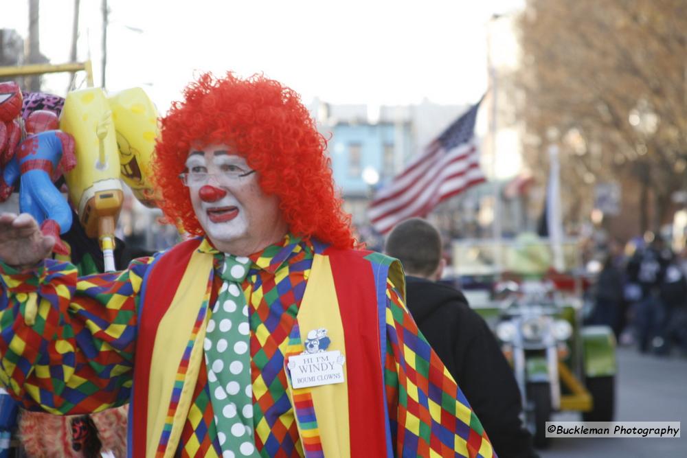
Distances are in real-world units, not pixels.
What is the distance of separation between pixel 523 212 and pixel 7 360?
28182mm

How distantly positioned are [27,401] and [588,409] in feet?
23.1

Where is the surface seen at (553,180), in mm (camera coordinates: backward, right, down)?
(-16703, 3396, -778)

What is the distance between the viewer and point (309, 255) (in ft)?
9.73

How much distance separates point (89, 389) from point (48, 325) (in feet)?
0.92

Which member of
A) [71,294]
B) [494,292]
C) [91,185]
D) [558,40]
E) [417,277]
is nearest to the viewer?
[71,294]

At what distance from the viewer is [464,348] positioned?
4.07 metres

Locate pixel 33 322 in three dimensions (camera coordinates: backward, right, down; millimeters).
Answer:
(-2596, -780, 235)

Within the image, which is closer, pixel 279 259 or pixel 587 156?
pixel 279 259

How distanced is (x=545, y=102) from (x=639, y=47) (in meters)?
6.36

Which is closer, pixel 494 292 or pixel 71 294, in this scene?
pixel 71 294

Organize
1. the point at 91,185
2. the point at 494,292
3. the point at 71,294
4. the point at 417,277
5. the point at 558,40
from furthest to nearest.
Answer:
the point at 558,40 → the point at 494,292 → the point at 417,277 → the point at 91,185 → the point at 71,294

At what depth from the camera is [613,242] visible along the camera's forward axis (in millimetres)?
19969

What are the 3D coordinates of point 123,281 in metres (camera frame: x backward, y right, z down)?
(-2.86, -0.61, 0.15)

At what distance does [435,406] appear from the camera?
2.78 m

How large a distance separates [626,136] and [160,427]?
26.8 meters

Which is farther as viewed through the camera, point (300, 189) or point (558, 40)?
point (558, 40)

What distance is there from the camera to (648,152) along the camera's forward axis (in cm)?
2789

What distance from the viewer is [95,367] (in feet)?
9.15

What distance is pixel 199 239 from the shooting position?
3.05 meters

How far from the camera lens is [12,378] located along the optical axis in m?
2.69

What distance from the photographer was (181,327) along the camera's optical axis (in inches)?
109

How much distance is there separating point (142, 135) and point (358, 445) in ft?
5.24
